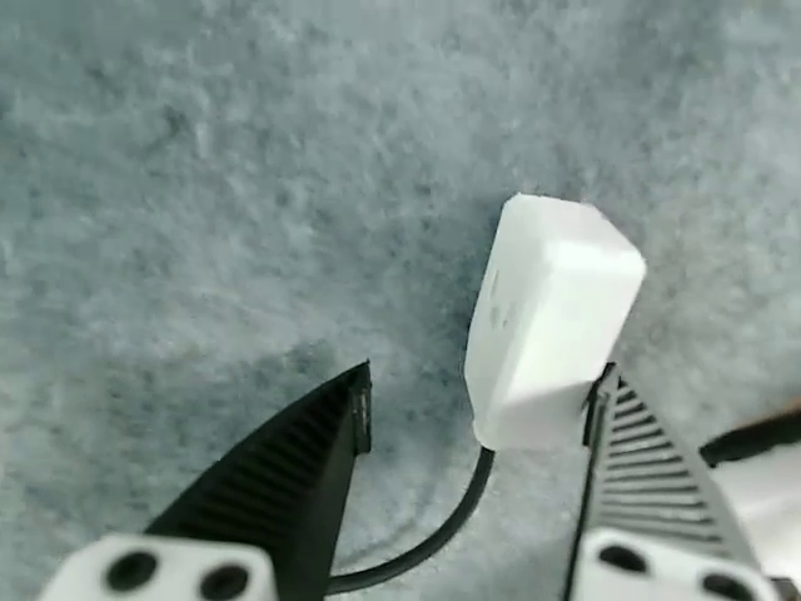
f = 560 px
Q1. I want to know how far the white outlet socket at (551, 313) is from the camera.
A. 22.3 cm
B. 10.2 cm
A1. B

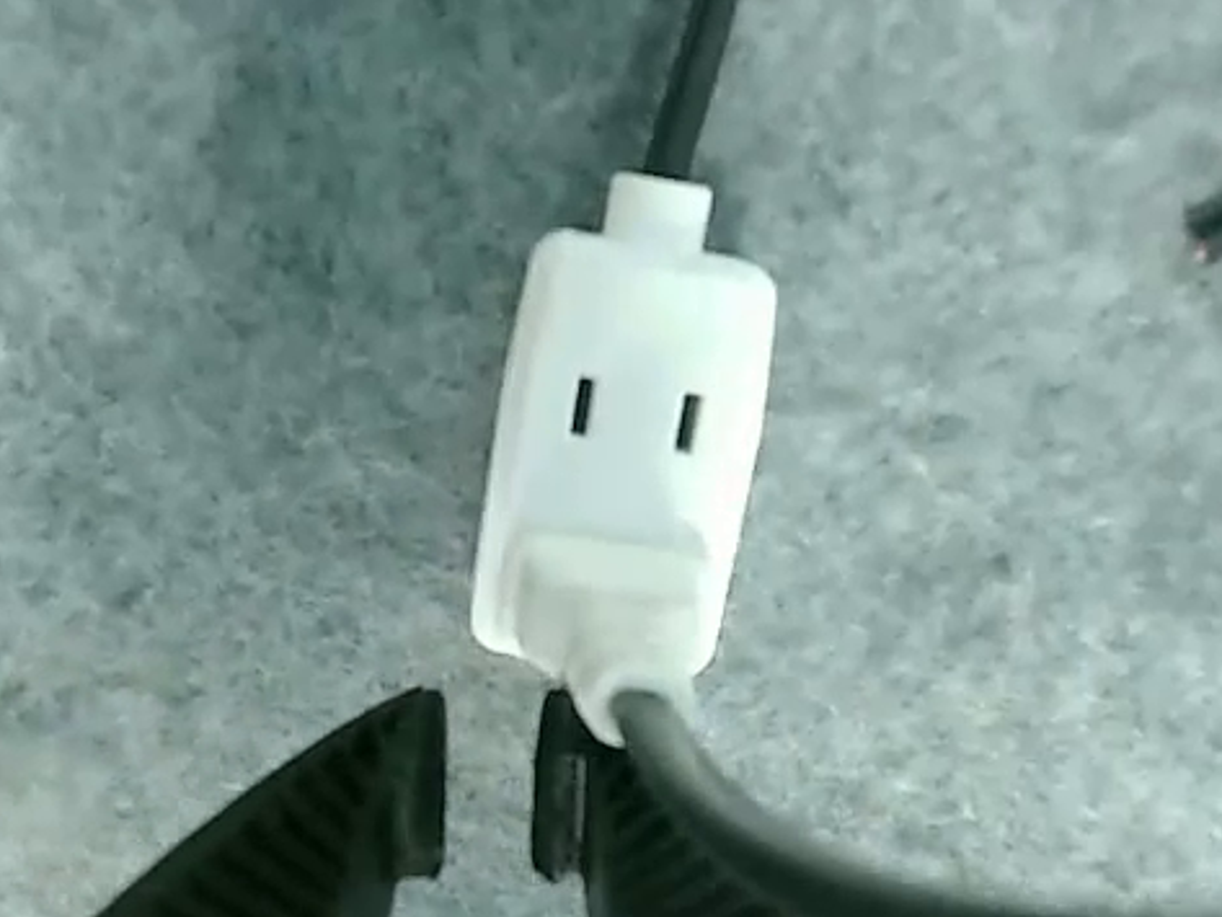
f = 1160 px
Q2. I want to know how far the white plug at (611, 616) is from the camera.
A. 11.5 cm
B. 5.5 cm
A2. A

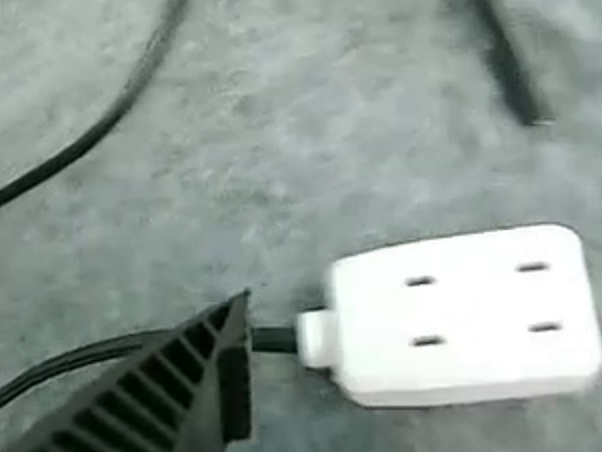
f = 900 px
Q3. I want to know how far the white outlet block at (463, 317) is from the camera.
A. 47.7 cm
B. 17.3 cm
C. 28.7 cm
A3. B

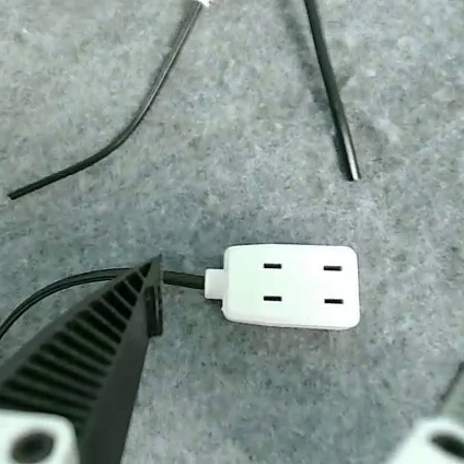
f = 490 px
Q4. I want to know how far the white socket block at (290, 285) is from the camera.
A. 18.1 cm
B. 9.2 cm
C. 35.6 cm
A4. A

